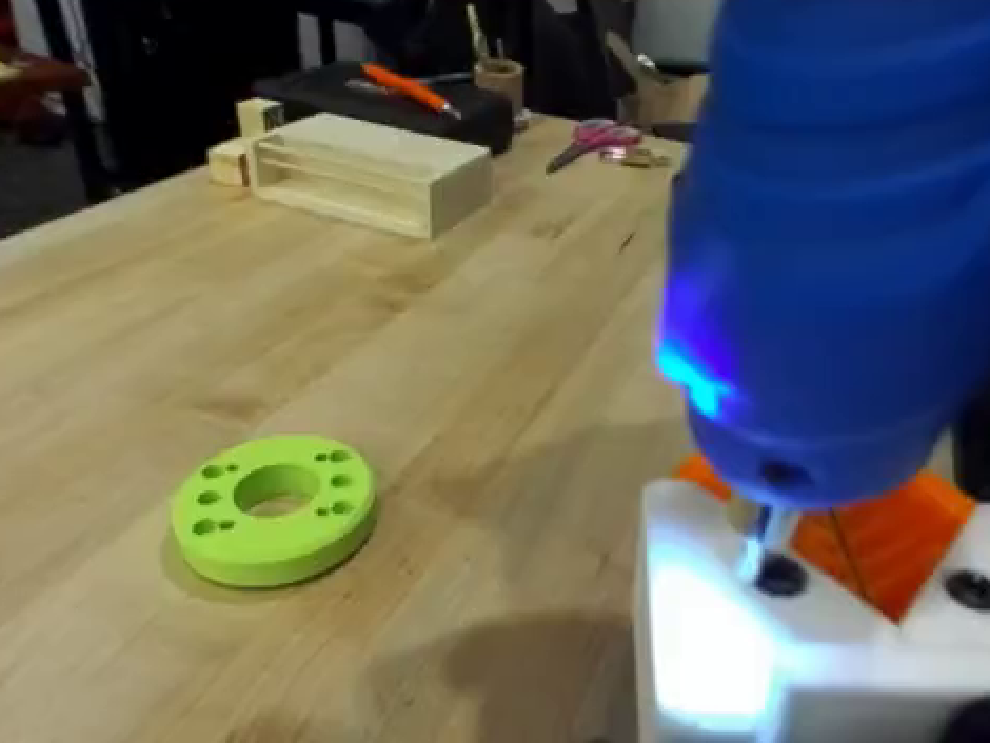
What distance is the lime-green disc from the camera at?
A. 146.5 centimetres
B. 73.8 centimetres
C. 18.7 centimetres
D. 37.2 centimetres
Answer:
D
What distance separates the lime-green disc at (272, 508) from the wooden block at (371, 173)?
A. 74.1 centimetres
B. 37.8 centimetres
Answer:
B
Distance of the screwdriver from the lens?
A. 43.1 centimetres
B. 24.1 centimetres
C. 7.5 centimetres
D. 13.5 centimetres
Answer:
C
Distance from the screw at (776, 579) to the screwdriver at (864, 236)?
A. 2.9 centimetres
B. 6.1 centimetres
C. 13.0 centimetres
Answer:
B
Looking at this photo, is the screw or the wooden block farther from where the picture was taken?
A. the wooden block
B. the screw
Answer:
A
